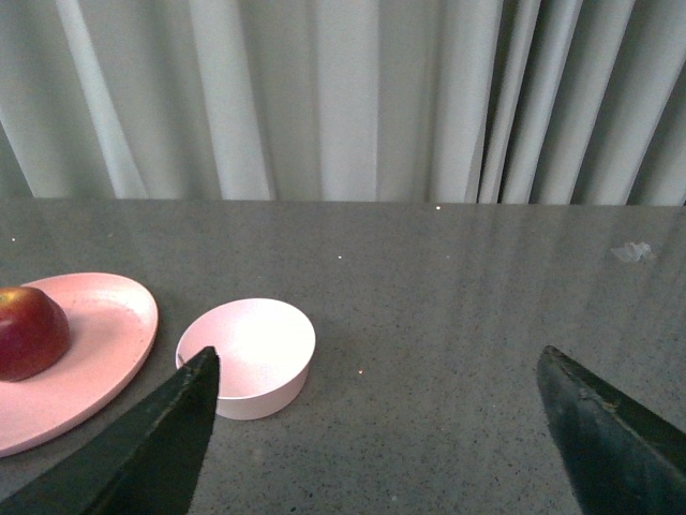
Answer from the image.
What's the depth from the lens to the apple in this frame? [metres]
0.389 metres.
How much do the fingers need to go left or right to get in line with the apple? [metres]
Left by 0.293 metres.
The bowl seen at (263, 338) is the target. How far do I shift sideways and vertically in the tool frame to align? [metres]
Left by 0.093 metres, down by 0.222 metres.
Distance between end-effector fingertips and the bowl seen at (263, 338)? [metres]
0.362 metres.
